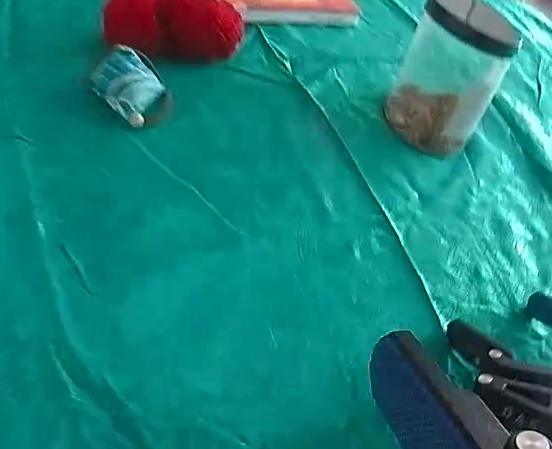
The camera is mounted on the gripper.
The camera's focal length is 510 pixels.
Depth estimate for the black lid at [474, 19], please.
A: 0.20 metres
B: 0.11 metres
C: 0.06 metres
D: 0.35 metres
D
whether the small teal pouch at [130, 85] is farther from the viewer than point [257, 112]
A: No
B: Yes
A
Is point [479, 345] more than 0.5 metres from where the picture was taken?
A: No
B: Yes
A
